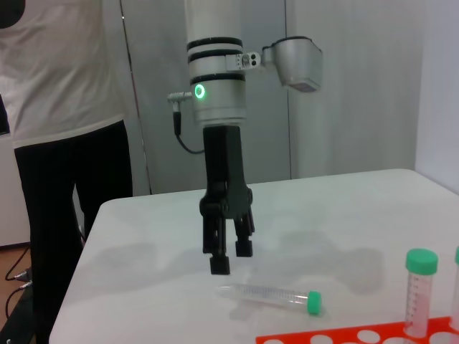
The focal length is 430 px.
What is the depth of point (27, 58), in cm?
91.5
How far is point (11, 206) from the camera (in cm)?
224.1
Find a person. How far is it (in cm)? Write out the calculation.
Pixel: (64, 144)
Opposite edges: (18, 172), (129, 156)
Size in the image = √((129 - 18)² + (172 - 156)²) = 112 px
Real size ≈ 27.9 cm
Distance from the camera = focal length × real size / size in the image = 430 × 27.9 / 112 = 107.1 cm
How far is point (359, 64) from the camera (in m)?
1.173
